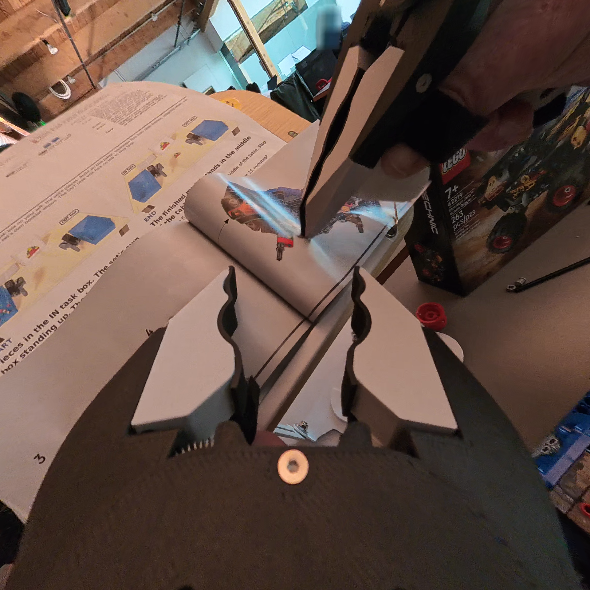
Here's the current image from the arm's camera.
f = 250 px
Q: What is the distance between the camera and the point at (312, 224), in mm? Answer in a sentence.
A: From the viewpoint of this photo, the point at (312, 224) is 158 millimeters away.
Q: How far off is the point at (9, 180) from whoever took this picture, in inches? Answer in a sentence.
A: The distance from the camera to the point at (9, 180) is 9.0 inches.
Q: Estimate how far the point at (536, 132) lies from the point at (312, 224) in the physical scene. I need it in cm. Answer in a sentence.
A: A straight line from the point at (312, 224) to the point at (536, 132) would be 24.1 centimeters long.
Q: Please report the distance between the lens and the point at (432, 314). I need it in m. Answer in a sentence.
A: The z-distance from the camera to the point at (432, 314) is 0.306 meters.
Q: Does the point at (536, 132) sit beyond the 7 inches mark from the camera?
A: Yes
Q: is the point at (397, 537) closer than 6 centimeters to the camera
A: Yes
